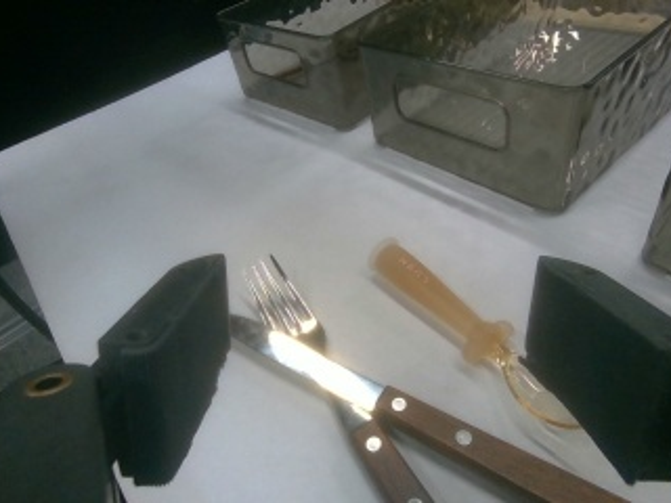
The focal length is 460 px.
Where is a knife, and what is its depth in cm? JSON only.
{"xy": [462, 443], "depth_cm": 16.7}
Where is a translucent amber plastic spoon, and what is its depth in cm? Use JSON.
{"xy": [483, 336], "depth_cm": 19.9}
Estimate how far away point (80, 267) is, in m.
0.309
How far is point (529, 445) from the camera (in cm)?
17.4
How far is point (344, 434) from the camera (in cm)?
19.1
